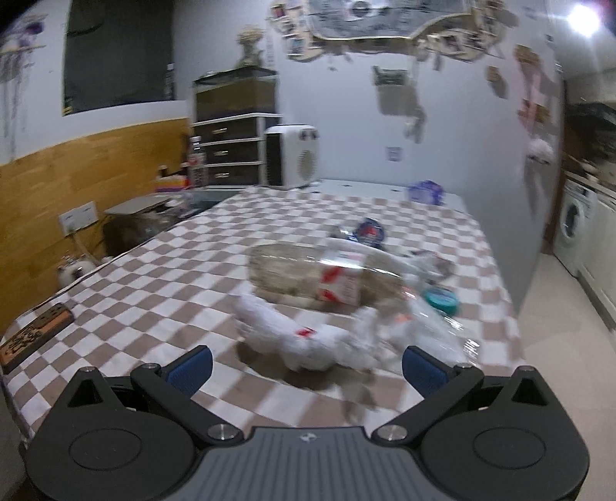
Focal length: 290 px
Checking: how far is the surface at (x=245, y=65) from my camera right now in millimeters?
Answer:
Roughly 848 millimeters from the viewpoint.
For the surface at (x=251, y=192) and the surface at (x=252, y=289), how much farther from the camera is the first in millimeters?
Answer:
It's 468 millimeters deeper.
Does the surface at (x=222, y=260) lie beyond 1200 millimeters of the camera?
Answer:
no
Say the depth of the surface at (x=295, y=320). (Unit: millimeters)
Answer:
That's 354 millimeters.
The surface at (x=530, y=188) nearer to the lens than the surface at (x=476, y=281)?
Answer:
no
